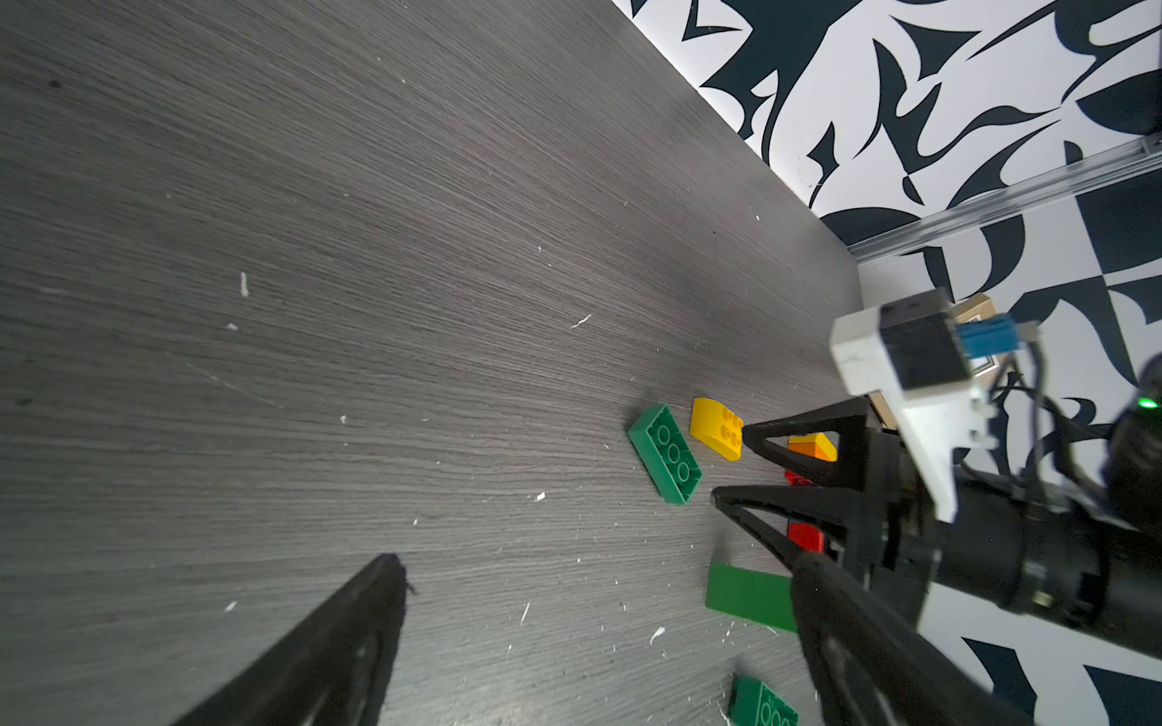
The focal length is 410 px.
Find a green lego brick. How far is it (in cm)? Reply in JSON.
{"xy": [655, 434], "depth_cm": 29.5}
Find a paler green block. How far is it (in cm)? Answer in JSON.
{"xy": [752, 702], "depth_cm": 30.7}
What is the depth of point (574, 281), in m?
0.30
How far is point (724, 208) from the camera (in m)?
0.49
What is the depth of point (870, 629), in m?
0.07
